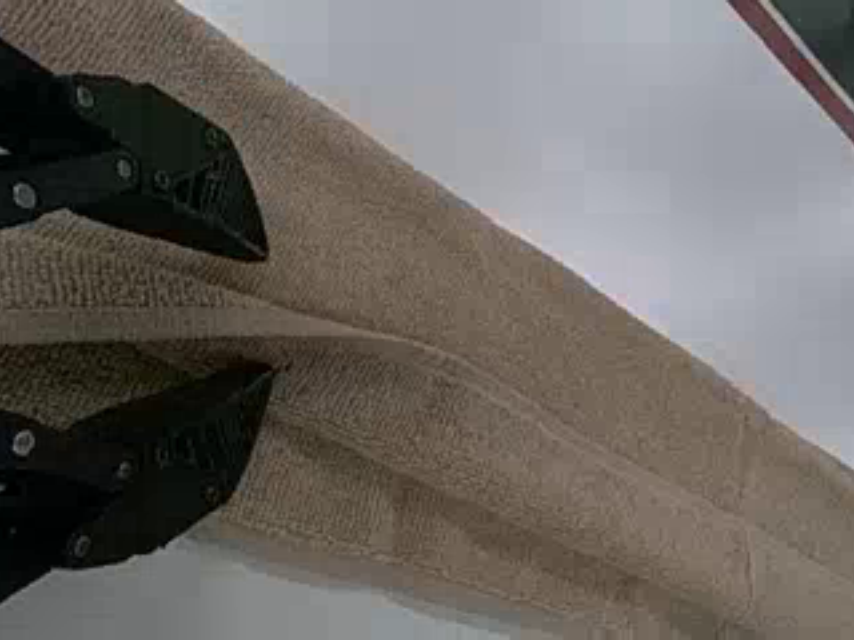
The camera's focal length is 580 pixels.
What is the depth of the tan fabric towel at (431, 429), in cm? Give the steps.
True size ≈ 16.1 cm
Opposite edges: (333, 573), (547, 260)
Size in the image = √((547 − 333)² + (573 − 260)²) = 379 px
Distance from the camera = focal length × true size / size in the image = 580 × 16.1 / 379 = 24.6 cm
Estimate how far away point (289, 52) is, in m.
0.239
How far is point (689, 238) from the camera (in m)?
0.366
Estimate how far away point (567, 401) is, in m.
0.263
